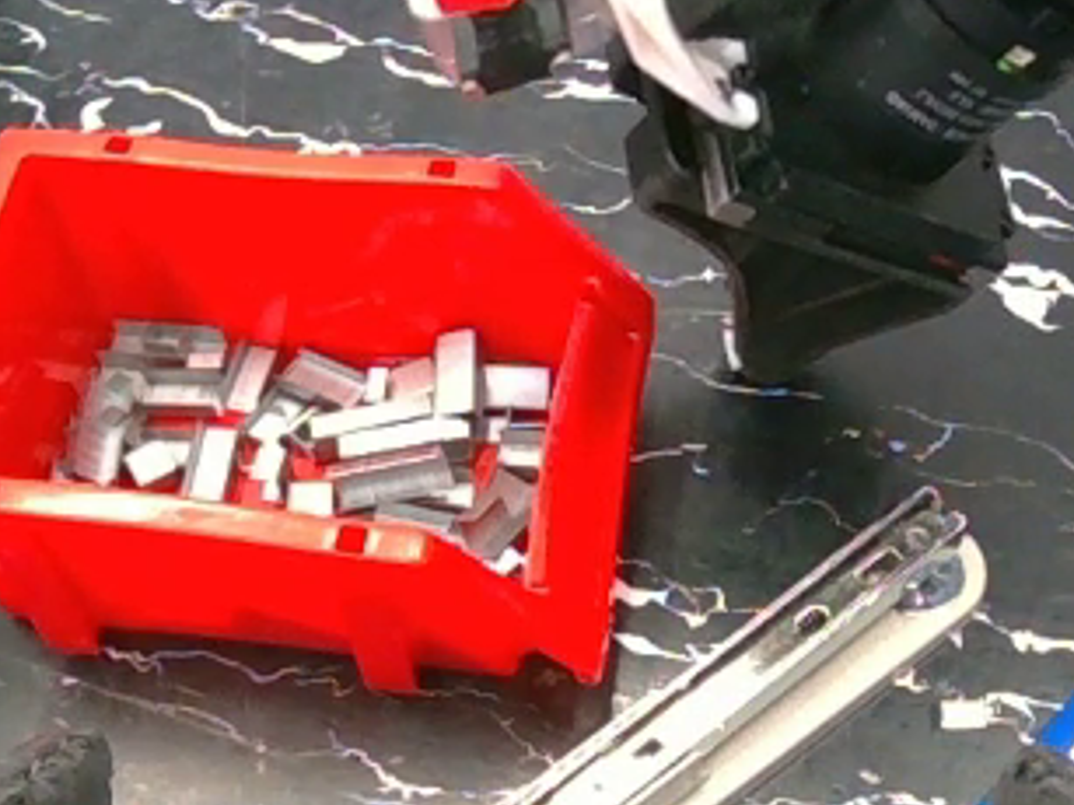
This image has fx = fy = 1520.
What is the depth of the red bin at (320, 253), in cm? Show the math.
Real size ~ 12.8 cm
Edges: (224, 635), (278, 152)
Size in pixels = sqrt((278 - 224)**2 + (635 - 152)**2) = 486 px
Distance = focal length * real size / size in pixels = 1520 * 12.8 / 486 = 40.0 cm
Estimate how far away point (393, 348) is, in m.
0.455
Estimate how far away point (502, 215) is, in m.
0.400
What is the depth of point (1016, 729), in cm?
39.8
